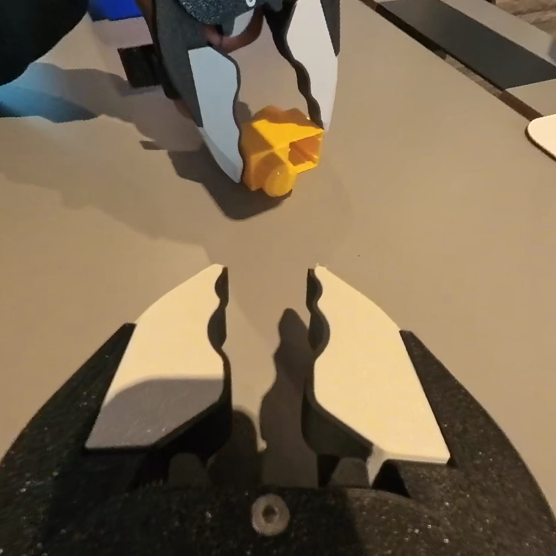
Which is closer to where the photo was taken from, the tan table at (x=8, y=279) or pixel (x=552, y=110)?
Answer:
Should be the tan table at (x=8, y=279).
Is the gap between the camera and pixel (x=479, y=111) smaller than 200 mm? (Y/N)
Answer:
N
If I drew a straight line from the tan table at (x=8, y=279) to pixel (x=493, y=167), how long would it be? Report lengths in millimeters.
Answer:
Around 371 mm.
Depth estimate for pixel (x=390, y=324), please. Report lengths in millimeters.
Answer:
Pixel (x=390, y=324) sits about 93 mm away.
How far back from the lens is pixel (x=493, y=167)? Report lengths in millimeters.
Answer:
Depth: 280 mm.
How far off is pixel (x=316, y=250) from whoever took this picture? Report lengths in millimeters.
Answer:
I'd estimate 221 mm.
